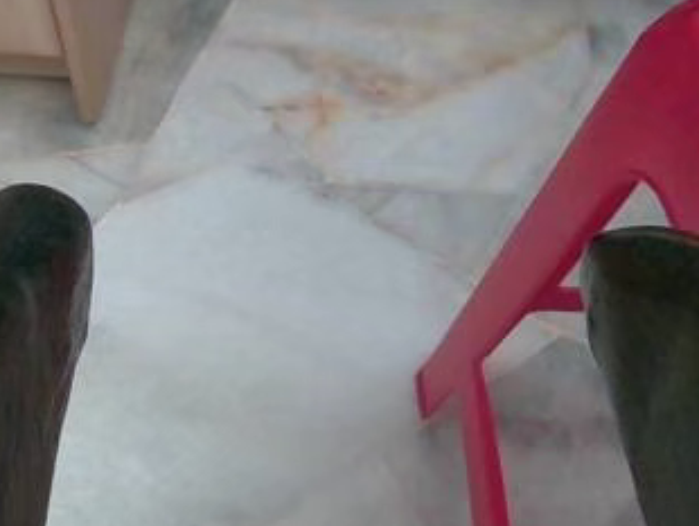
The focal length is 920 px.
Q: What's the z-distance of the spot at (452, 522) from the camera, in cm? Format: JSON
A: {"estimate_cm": 69.9}
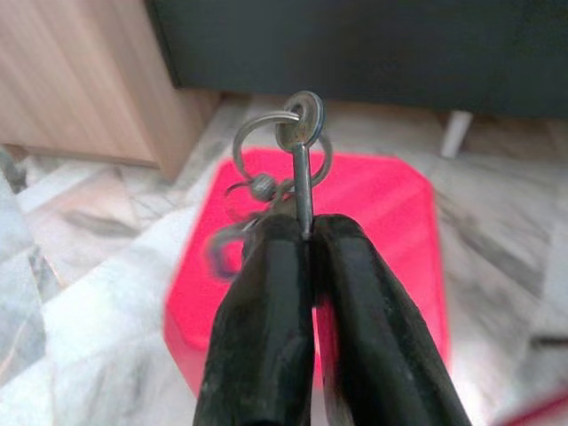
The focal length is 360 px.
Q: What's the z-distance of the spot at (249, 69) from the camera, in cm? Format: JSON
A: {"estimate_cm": 88.1}
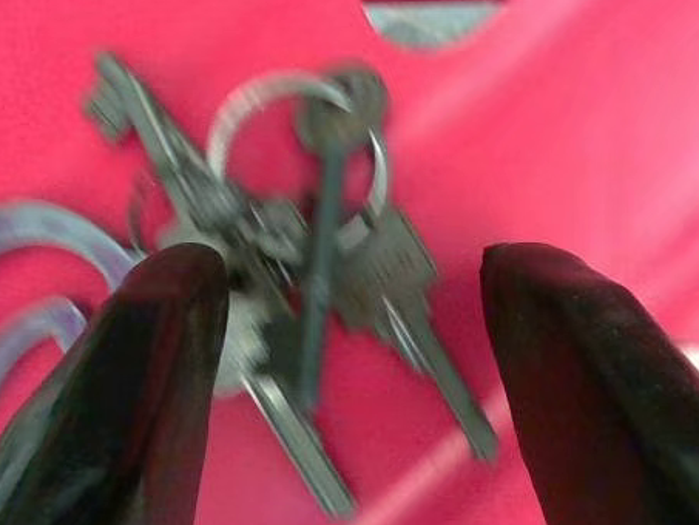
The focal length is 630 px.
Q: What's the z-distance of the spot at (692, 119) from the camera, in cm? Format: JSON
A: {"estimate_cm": 10.4}
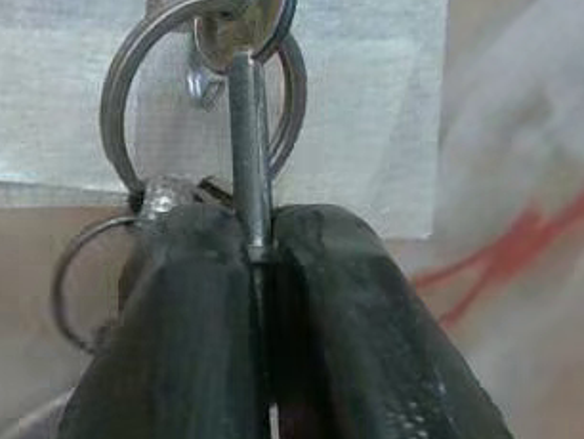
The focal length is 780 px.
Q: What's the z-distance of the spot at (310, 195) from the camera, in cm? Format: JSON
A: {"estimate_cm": 15.5}
